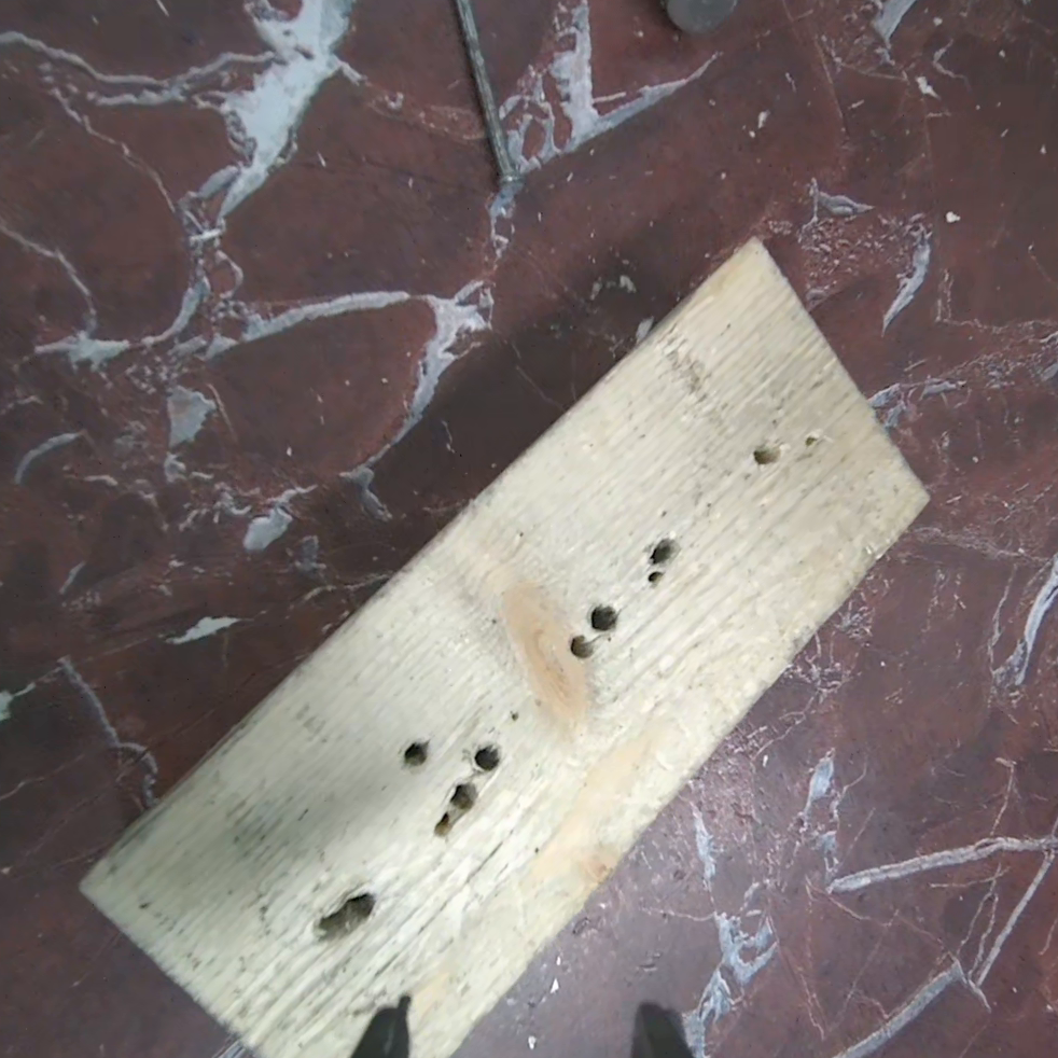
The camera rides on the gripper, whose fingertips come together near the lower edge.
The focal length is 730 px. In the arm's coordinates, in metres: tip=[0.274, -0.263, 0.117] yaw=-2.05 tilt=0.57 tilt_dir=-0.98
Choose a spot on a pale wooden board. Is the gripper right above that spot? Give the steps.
Pale wooden board: at (298, 823)
Spot straight below the gripper: (429, 884)
Gap right in the picture ≈ -0.026 m
Gap up in the picture ≈ 0.013 m
Picture right, in the arm's axes = (cos(yaw), sin(yaw)) = (cos(-2.05), sin(-2.05)) = (-0.461, -0.887)
Picture up, in the arm's axes = (-sin(yaw), cos(yaw)) = (0.887, -0.461)
Move = gap right × picture right + gap up × picture up = -0.026 × (-0.461, -0.887) + 0.013 × (0.887, -0.461) = (0.024, 0.017) m
New position = tip + move = (0.274, -0.263) + (0.024, 0.017) = (0.298, -0.246) m
Length of the move = √(0.024² + 0.017²) = 0.029 m
Lined up (within 0.02 m)? 0.029 ≥ 0.02, so no
